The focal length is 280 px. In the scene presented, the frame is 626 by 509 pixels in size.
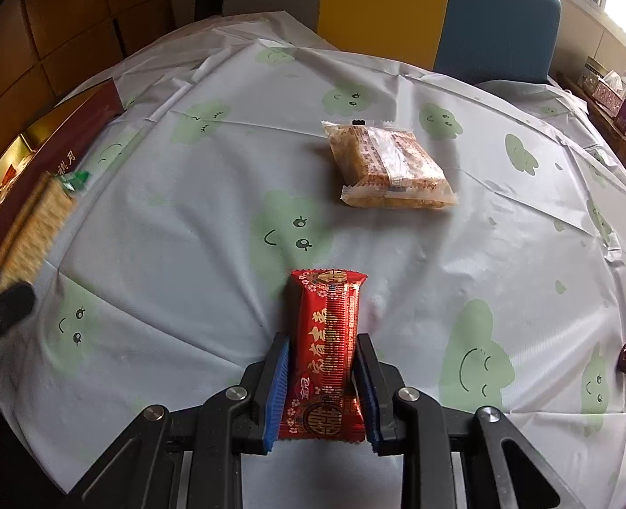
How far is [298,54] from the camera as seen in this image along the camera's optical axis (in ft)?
0.944

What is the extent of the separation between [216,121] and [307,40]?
2.022ft

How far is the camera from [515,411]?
9.7 cm

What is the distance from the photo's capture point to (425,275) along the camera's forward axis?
139 mm

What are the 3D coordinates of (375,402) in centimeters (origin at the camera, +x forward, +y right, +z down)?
(7.6, 1.9, 4.6)

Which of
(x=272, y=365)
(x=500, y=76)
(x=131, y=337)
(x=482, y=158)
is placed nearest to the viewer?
(x=272, y=365)

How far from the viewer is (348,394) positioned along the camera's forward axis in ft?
0.327

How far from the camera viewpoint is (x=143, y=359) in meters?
0.111

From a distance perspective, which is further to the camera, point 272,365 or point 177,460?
point 272,365

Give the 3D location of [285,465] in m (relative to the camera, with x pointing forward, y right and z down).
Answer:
(0.090, -0.012, 0.087)

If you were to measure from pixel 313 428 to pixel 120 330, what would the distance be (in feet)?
0.360

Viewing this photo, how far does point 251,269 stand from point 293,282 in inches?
0.90

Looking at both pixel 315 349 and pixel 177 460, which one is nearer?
pixel 177 460

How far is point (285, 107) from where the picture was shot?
8.65 inches

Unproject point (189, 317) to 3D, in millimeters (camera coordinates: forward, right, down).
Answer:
(123, -61, 30)

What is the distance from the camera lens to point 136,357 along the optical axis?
111 millimetres

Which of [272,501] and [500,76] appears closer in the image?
[272,501]

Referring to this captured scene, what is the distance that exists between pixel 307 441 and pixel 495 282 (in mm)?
134

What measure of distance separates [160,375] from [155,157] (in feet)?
0.539

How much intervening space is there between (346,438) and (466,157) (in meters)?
0.223

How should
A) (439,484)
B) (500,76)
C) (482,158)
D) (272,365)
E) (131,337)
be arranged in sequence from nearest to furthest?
(439,484)
(272,365)
(131,337)
(482,158)
(500,76)

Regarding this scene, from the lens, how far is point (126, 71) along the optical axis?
1.123 ft

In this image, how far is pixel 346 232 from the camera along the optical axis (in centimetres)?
15.2
